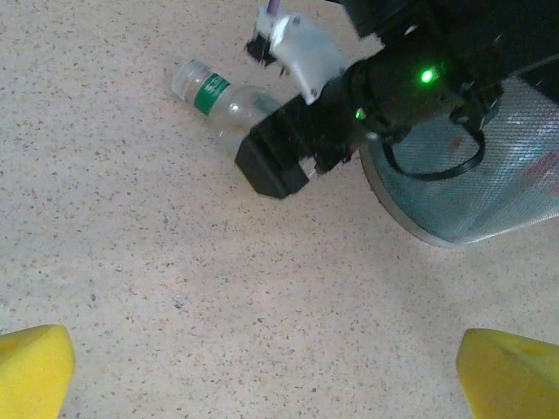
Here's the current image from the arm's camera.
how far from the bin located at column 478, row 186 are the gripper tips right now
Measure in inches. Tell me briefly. The bin located at column 478, row 186 lies roughly 14.3in from the fingertips.
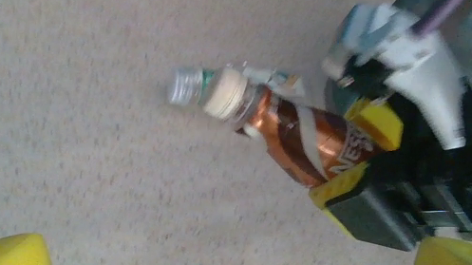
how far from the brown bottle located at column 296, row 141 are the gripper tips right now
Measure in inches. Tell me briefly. The brown bottle located at column 296, row 141 lies roughly 6.3in from the fingertips.
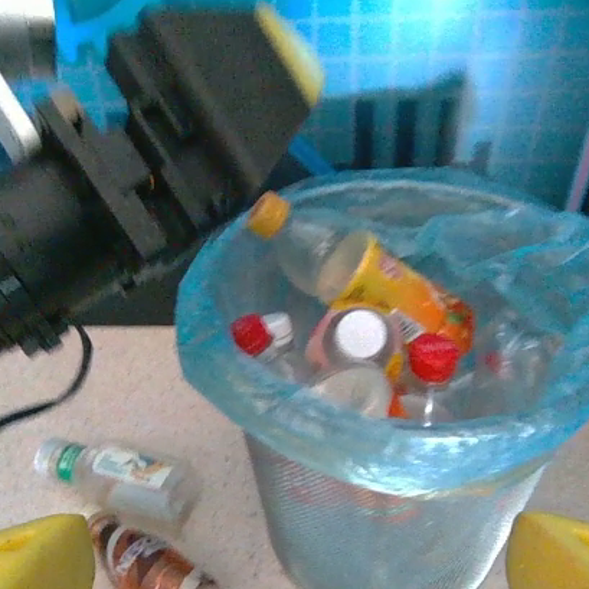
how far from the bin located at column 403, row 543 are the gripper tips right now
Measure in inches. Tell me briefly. The bin located at column 403, row 543 lies roughly 11.3in from the fingertips.
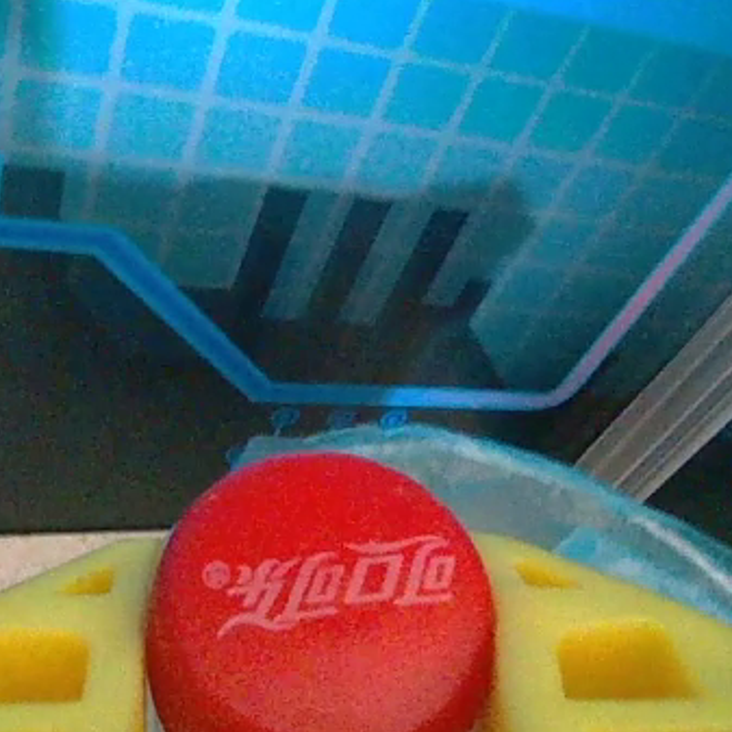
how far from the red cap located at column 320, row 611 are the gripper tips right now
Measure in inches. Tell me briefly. The red cap located at column 320, row 611 lies roughly 0.8in from the fingertips.
